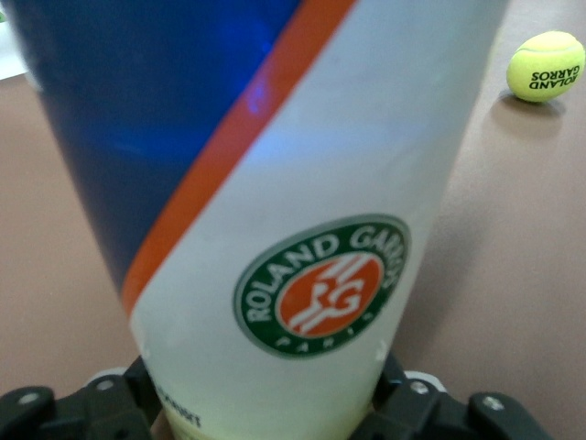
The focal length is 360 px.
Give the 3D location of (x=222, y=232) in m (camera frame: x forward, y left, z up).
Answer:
(0.064, 0.013, -0.002)

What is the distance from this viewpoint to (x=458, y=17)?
0.231ft

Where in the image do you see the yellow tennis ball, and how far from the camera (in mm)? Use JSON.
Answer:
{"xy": [547, 67], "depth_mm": 349}

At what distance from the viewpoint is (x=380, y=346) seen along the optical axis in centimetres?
11.7

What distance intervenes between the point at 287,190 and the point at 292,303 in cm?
2.7

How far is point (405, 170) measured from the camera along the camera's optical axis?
0.073 m

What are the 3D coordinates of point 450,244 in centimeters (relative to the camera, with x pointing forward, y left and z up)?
(23.0, -10.0, -1.3)

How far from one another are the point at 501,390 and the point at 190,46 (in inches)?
7.47

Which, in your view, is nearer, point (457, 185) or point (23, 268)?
point (23, 268)

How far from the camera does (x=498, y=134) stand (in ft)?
1.092

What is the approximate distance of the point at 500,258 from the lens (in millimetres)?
223

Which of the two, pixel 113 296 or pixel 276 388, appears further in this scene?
pixel 113 296

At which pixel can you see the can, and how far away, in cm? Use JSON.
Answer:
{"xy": [276, 230], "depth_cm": 6.4}

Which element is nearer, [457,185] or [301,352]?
[301,352]

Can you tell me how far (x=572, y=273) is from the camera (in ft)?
0.707

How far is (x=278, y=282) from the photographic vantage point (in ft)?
0.232

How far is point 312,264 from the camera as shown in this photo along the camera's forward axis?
7.0 centimetres

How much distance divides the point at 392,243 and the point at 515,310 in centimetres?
16.0

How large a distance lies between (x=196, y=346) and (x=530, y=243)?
235 mm
